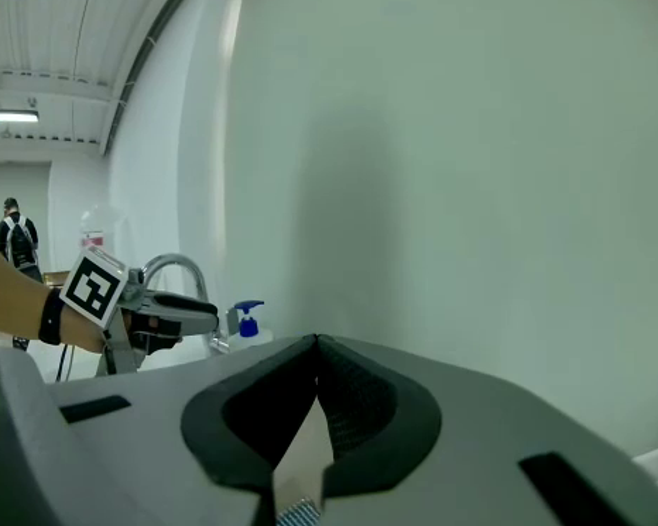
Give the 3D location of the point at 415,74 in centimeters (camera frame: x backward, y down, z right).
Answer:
(-30.6, -36.2, 17.6)

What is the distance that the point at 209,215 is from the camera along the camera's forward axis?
633mm

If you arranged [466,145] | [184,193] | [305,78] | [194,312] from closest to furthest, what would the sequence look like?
[194,312] → [466,145] → [305,78] → [184,193]

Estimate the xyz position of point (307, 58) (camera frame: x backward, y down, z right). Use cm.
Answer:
(-41.3, -53.8, -5.3)

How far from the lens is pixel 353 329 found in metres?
0.47

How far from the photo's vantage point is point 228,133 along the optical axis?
0.60 metres

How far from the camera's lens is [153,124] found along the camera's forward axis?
664 millimetres

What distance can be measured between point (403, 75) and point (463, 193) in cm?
26.7

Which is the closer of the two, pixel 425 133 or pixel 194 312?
pixel 194 312

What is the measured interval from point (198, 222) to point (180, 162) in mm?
198

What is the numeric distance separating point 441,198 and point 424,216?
0.144ft

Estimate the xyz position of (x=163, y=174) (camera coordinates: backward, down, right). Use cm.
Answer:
(-59.8, -30.3, -59.4)

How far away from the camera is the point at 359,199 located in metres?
0.42

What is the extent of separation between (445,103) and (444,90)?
0.089 feet

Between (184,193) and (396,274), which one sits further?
(184,193)

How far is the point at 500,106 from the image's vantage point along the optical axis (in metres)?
0.25

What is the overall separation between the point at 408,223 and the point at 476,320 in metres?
0.21

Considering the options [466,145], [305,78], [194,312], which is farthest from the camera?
[305,78]

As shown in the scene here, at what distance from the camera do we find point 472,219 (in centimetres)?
31.9

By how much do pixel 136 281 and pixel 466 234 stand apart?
51.0 cm

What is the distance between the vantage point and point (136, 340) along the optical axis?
0.21m

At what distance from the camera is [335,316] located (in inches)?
19.18

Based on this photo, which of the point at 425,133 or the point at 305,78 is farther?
the point at 305,78
